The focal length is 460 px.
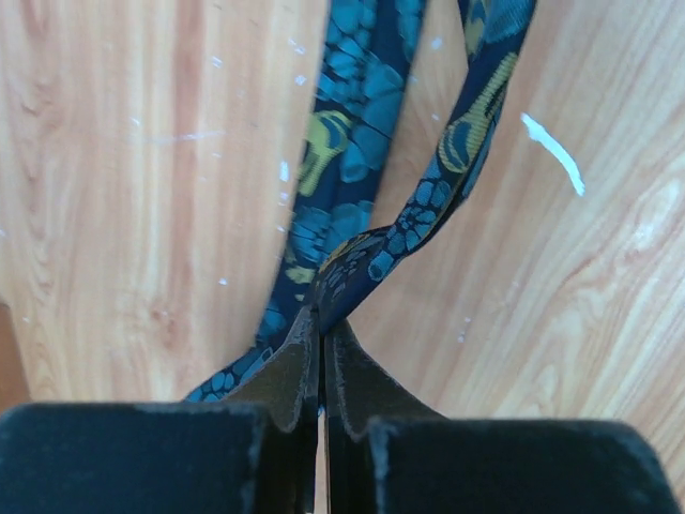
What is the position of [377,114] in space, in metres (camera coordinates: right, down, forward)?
(0.013, -0.052, 0.170)

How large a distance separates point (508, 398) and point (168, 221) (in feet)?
0.600

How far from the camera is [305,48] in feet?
0.589

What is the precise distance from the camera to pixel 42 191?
0.870 feet

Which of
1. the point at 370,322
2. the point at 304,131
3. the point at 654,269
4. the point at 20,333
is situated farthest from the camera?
the point at 20,333

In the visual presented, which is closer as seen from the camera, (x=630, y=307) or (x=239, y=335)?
(x=630, y=307)

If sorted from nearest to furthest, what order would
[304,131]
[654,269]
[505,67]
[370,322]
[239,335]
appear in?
[505,67] → [654,269] → [304,131] → [370,322] → [239,335]

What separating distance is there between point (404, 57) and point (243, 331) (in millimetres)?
153

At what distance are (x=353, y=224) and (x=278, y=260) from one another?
49 millimetres

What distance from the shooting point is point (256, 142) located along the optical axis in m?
0.202

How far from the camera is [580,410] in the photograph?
0.188 metres

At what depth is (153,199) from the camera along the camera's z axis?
235 mm

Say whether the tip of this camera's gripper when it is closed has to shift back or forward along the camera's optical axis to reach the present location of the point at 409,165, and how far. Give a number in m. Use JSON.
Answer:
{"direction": "forward", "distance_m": 0.031}

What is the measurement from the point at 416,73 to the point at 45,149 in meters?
0.211

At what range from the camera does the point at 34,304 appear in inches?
12.06

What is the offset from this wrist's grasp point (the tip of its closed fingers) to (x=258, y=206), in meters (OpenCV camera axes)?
(-0.033, -0.042, 0.063)

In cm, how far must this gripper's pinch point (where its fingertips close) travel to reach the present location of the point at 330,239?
5.0

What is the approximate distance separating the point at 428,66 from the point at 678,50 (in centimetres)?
7.4

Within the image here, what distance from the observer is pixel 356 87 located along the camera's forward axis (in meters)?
0.167

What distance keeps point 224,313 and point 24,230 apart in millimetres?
152

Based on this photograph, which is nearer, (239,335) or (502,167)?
(502,167)

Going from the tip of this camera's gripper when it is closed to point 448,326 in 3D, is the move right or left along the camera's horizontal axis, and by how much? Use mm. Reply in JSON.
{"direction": "right", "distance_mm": 51}

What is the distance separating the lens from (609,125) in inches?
5.97

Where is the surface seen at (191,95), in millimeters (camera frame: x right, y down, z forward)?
(-68, -73, 206)

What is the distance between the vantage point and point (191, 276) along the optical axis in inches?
9.57

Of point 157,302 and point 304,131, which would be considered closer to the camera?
point 304,131

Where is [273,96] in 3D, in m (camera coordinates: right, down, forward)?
(-0.029, -0.067, 0.192)
